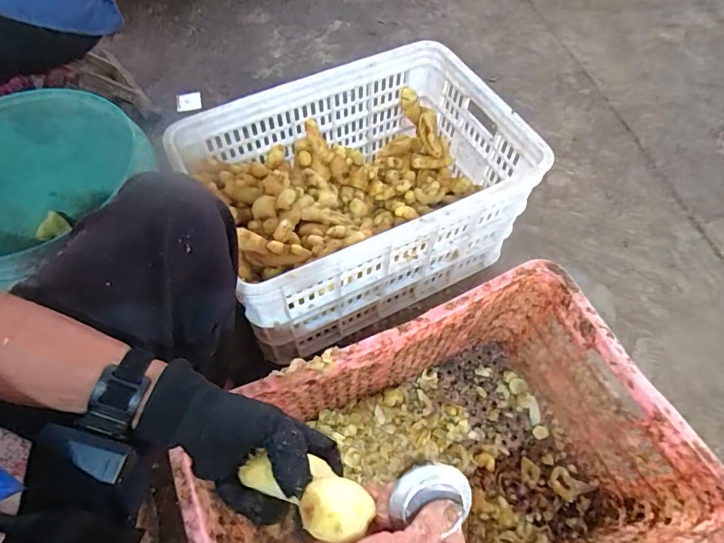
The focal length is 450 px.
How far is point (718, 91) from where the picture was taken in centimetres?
114.7

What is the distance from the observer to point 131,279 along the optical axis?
16.08 inches

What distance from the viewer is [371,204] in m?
0.867

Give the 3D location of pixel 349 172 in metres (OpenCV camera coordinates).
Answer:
(-0.023, -0.188, 0.858)

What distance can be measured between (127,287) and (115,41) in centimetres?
115.9

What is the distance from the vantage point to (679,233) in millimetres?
953

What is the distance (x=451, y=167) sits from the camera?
0.931 meters

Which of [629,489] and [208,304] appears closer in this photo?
[208,304]

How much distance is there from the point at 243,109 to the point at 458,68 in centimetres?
38.3

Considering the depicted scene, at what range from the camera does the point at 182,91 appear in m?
1.168

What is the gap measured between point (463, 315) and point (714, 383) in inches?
21.30

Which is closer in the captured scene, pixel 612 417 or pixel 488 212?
pixel 612 417

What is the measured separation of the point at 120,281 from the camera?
407 mm

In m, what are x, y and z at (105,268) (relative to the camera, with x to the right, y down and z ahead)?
(-0.231, -0.003, 0.406)

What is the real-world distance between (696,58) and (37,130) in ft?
5.075

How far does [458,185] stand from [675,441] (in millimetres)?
546

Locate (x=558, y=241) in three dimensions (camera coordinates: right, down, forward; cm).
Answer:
(41.5, -6.2, 94.8)

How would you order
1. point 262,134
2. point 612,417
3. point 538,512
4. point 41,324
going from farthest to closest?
point 262,134, point 538,512, point 612,417, point 41,324

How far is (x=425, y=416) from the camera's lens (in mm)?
746

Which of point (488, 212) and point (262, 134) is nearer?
point (488, 212)

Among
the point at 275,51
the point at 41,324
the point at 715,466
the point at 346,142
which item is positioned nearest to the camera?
the point at 41,324

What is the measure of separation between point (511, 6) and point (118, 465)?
1455mm

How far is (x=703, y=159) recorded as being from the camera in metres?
1.047
